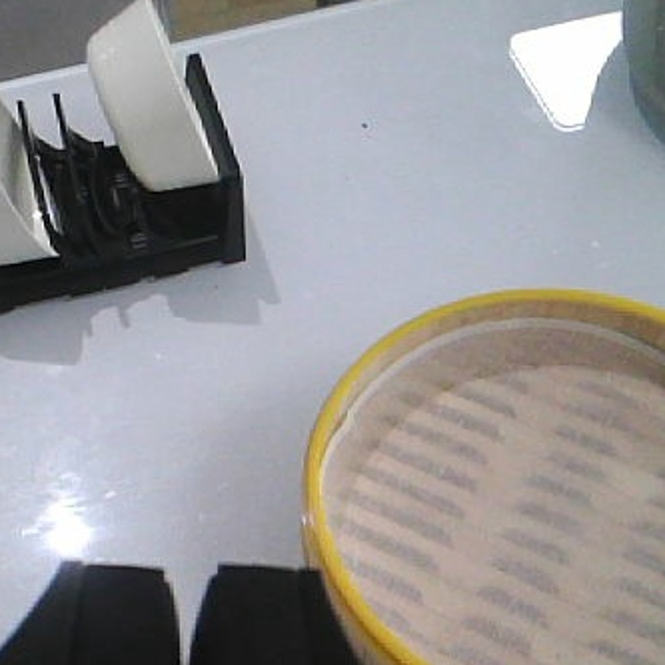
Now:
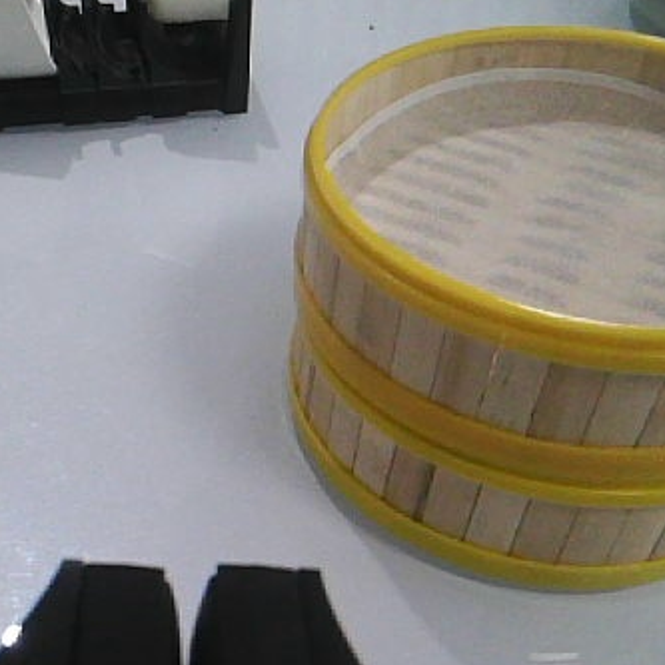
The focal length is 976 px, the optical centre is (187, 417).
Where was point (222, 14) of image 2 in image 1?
[213, 179]
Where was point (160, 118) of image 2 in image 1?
[163, 276]
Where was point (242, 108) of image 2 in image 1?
[241, 257]
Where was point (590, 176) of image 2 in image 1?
[572, 444]
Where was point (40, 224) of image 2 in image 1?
[61, 425]
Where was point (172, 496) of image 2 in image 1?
out of view
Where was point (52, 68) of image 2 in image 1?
[54, 250]
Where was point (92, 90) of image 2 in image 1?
[94, 264]
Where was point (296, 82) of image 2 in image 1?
[291, 211]
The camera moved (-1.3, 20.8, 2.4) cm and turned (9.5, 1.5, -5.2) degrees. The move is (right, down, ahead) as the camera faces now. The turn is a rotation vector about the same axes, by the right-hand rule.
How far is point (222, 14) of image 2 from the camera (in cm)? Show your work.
Same point in image 1: (213, 179)
Lens distortion: small
Without the rotation = (213, 179) rotated by (-9.5, -1.5, 5.2) degrees = (201, 347)
Shift in y = 347 - 14 = 333 px
Pixels from centre = 347 - 417 = -70 px
Depth = (focal length * move down - pixels from centre * move ahead) / shift = (976 * 20.8 - (-70) * 2.4) / 333 = (20300.8 - (-168)) / 333 = 20468.8 / 333 = 61.5 cm
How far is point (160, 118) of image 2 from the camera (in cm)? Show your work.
Same point in image 1: (163, 276)
Lens distortion: small
Without the rotation = (163, 276) rotated by (-9.5, -1.5, 5.2) degrees = (143, 436)
Shift in y = 436 - 118 = 318 px
Pixels from centre = 436 - 417 = 19 px
Depth = (focal length * move down - pixels from centre * move ahead) / shift = (976 * 20.8 - 19 * 2.4) / 318 = (20300.8 - 45.6) / 318 = 20255.2 / 318 = 63.7 cm
